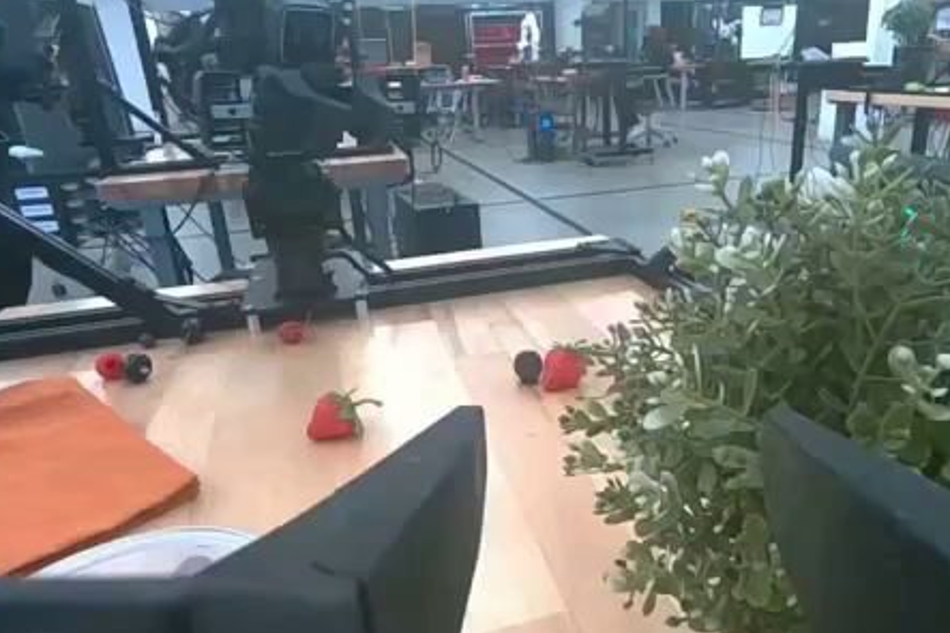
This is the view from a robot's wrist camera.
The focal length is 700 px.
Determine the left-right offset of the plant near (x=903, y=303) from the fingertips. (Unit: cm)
7 centimetres right or so.

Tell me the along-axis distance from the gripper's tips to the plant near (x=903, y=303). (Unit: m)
0.06 metres more.

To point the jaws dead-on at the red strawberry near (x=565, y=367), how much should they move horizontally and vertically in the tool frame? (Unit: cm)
Go 1 centimetre left and 15 centimetres down.

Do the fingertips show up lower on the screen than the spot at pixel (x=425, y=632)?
No.

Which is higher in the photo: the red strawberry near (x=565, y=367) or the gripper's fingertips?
In the photo, the red strawberry near (x=565, y=367) appears higher than the gripper's fingertips.

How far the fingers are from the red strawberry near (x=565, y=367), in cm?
I'd put it at 43 centimetres.

